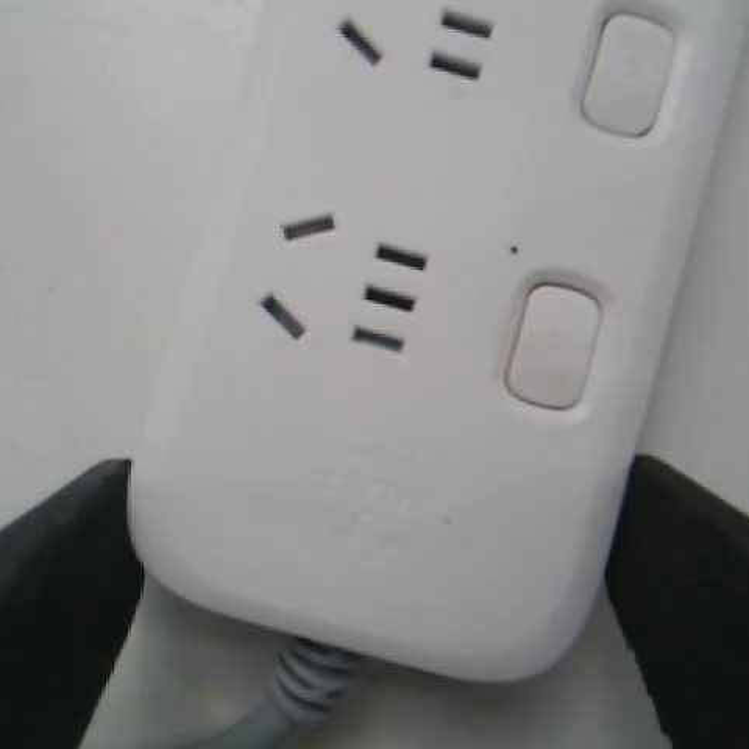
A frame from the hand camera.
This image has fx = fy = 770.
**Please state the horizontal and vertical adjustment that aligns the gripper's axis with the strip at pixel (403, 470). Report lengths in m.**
Move the gripper 0.003 m to the right and 0.016 m up.

